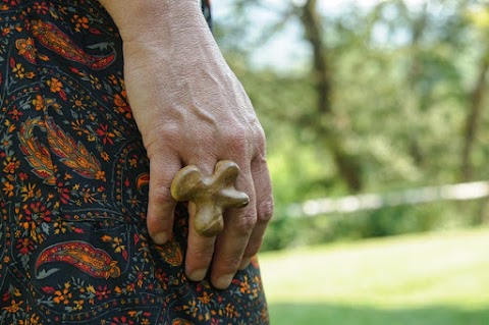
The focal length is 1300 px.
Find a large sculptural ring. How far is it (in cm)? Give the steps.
Location: (209, 195)
Endpoints: (196, 166), (222, 228)
Size in pixels = sqrt((222 - 196)^2 + (228 - 166)^2) = 67 px
True size ≈ 4.4 cm
Distance from the camera = focal length * true size / size in pixels = 1300 * 4.4 / 67 = 85.4 cm
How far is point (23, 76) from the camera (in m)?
0.859
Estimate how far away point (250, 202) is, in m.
0.874
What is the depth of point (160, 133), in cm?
84.5
